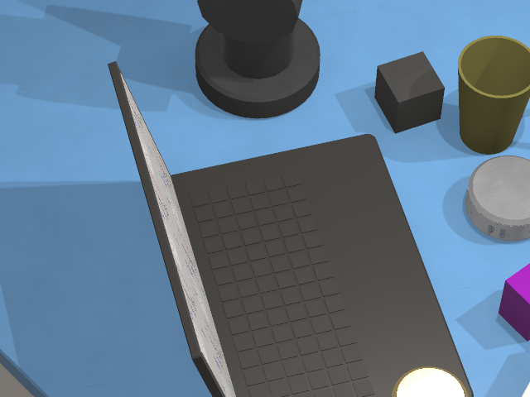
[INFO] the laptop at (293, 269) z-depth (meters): 1.8
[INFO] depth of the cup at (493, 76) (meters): 1.9
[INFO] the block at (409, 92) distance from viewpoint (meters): 1.9
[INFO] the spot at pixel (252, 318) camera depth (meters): 1.7
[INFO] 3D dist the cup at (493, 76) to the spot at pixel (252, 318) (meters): 0.4
